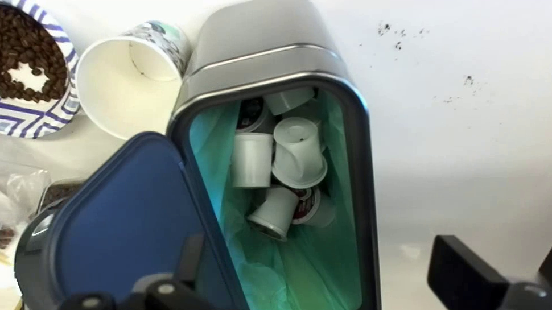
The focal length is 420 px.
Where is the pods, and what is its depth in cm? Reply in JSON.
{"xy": [298, 151], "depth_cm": 34.3}
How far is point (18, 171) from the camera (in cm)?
47.2
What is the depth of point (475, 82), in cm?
43.9
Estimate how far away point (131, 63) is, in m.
0.422
